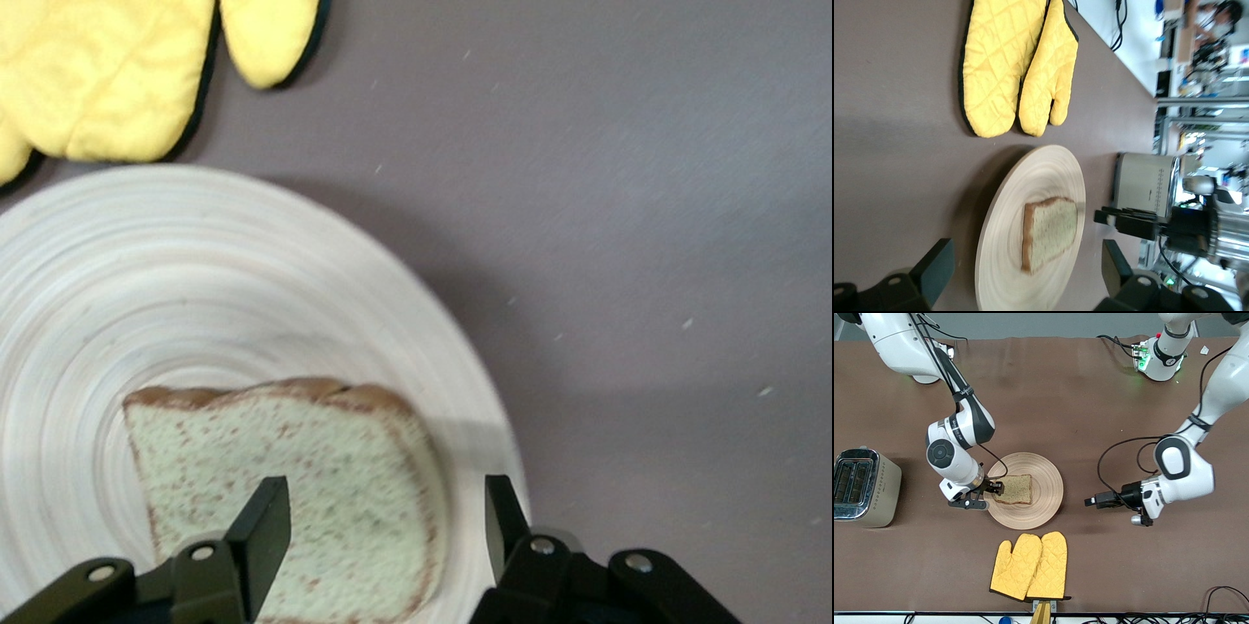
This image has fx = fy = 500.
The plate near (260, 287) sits 206 mm from the camera.
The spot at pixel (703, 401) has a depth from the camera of 213 mm.
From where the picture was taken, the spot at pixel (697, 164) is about 203 mm away.
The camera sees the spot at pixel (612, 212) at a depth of 210 mm.
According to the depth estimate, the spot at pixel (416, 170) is 220 mm from the camera.
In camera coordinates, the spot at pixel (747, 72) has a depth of 196 mm.
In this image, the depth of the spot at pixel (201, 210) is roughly 198 mm.
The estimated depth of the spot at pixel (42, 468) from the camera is 224 mm.
